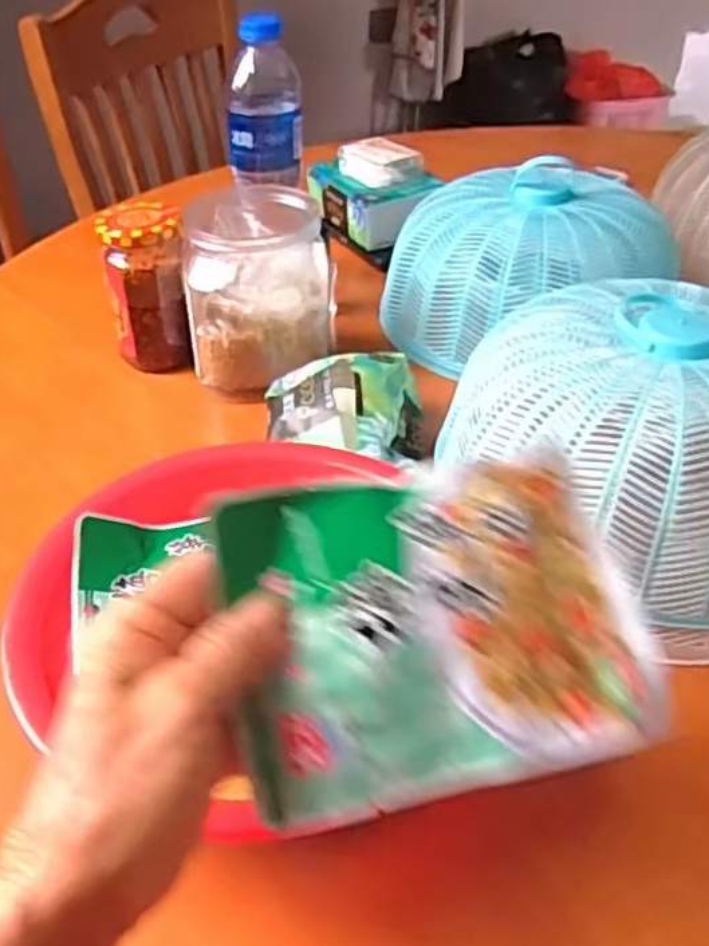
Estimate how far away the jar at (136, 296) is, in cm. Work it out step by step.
Endpoints: (134, 200), (152, 373)
Real span ≈ 14.1 cm
Apparent span = √((152 - 134)² + (373 - 200)²) = 174 px
Focal length ≈ 830 px
Distance from the camera = focal length · real span / apparent span = 830 · 14.1 / 174 = 67.3 cm
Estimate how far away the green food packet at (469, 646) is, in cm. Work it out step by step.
Endpoints: (239, 732), (662, 657)
Real span ≈ 15.0 cm
Apparent span = √((662 - 239)² + (732 - 657)²) = 430 px
Distance from the camera = focal length · real span / apparent span = 830 · 15.0 / 430 = 29.0 cm
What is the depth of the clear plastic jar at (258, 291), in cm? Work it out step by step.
Endpoints: (257, 183), (257, 396)
Real span ≈ 16.7 cm
Apparent span = 396 - 183 = 213 px
Distance from the camera = focal length · real span / apparent span = 830 · 16.7 / 213 = 65.1 cm
